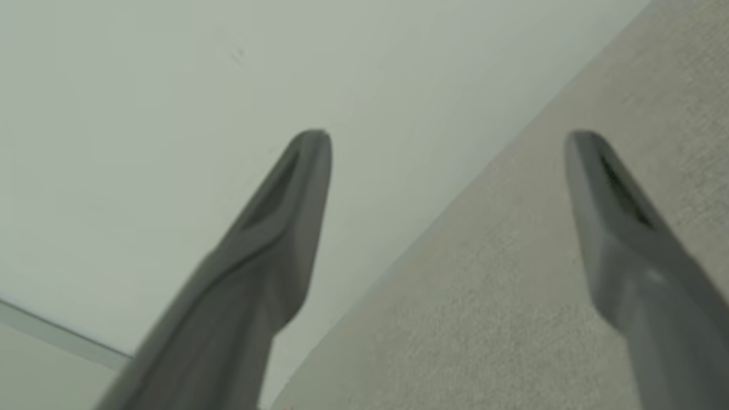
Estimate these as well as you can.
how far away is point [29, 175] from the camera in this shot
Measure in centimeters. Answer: 90.3 cm
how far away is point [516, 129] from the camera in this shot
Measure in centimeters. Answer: 67.2 cm
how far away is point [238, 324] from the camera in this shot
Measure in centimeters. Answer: 7.9 cm
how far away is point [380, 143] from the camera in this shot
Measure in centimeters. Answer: 73.0 cm
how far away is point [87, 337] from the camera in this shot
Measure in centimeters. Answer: 115.5 cm
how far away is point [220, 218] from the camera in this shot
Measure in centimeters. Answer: 88.0 cm
